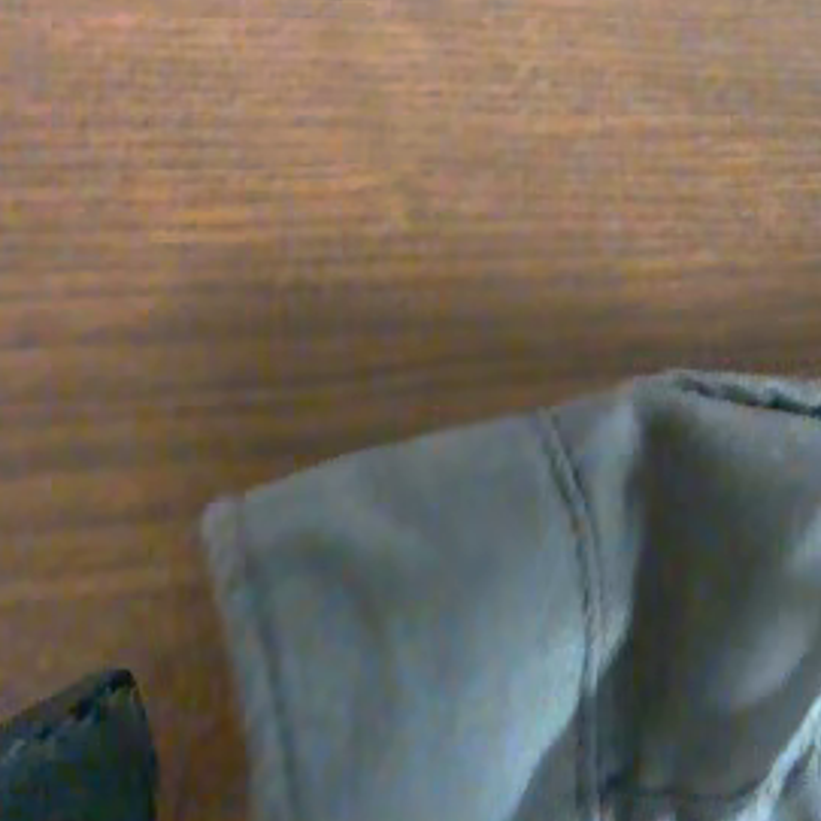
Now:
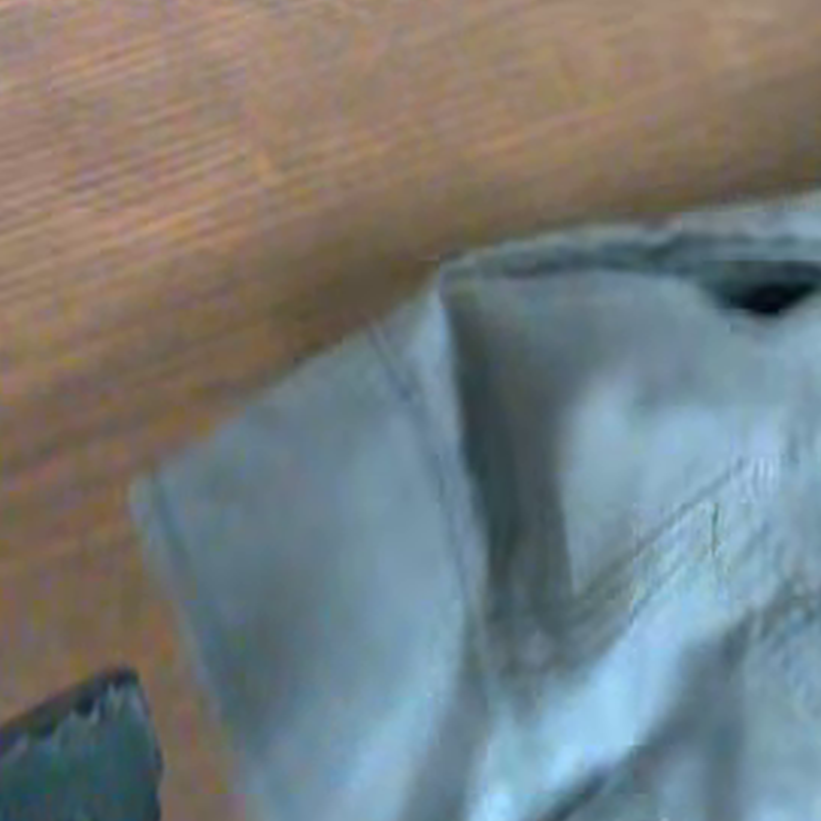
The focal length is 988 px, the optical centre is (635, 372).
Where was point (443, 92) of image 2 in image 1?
[604, 190]
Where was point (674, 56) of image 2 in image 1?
out of view
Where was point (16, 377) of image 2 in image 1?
[28, 360]
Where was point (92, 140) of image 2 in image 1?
[205, 114]
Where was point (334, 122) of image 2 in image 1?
[481, 184]
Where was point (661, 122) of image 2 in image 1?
[816, 293]
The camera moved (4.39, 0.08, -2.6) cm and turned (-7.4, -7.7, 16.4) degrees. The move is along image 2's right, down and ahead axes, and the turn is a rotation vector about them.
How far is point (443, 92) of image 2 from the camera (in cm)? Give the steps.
In image 1: (604, 190)
Lens distortion: small
With the camera's turn undone = (604, 190) rotated by (7.4, 7.7, -16.4) degrees = (666, 53)
Parallax in x = 666 - 443 = 223 px
Pixels from centre = 666 - 635 = 31 px
Depth = (focal length × move right - pixels from centre × move ahead) / parallax = (988 × 4.39 - 31 × (-2.6)) / 223 = (4337.32 - (-80.6)) / 223 = 4417.92 / 223 = 19.8 cm
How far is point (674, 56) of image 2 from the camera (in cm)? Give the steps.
In image 1: out of view, so can't triangulate
Estimated depth ≈ 20.7 cm
